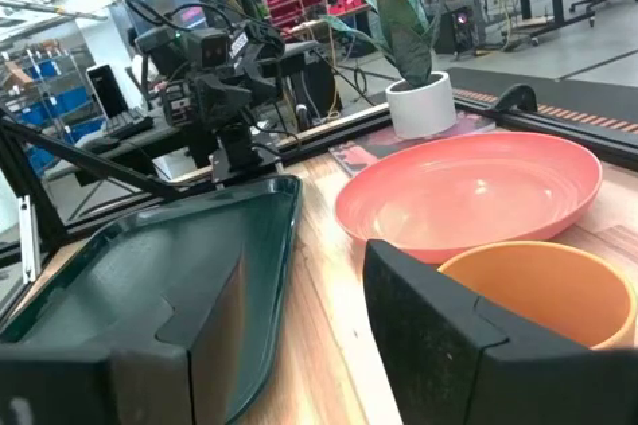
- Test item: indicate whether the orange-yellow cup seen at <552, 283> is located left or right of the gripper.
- That's right.
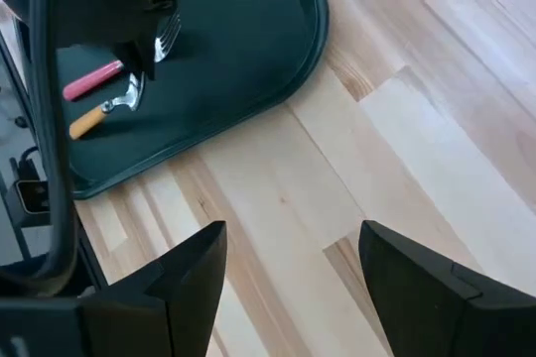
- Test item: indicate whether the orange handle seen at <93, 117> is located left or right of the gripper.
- That's left.
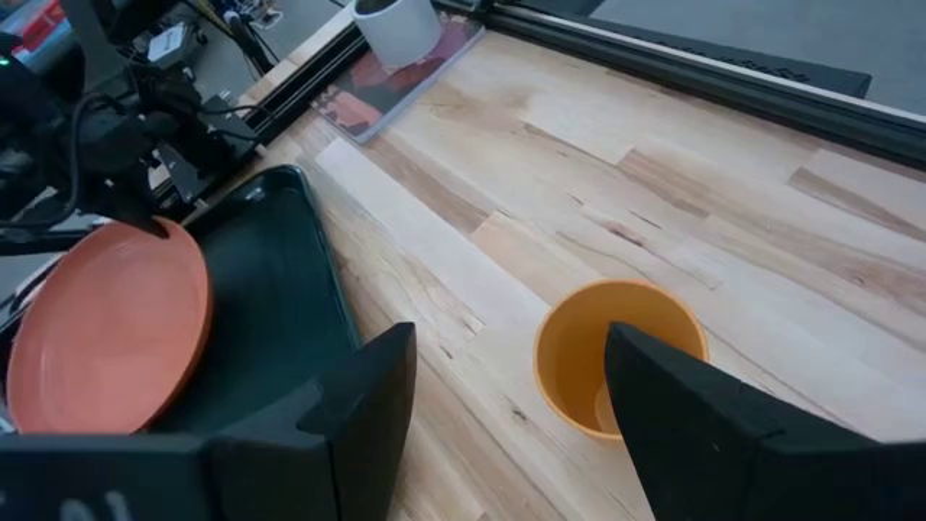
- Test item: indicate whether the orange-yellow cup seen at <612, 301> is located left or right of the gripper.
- That's right.
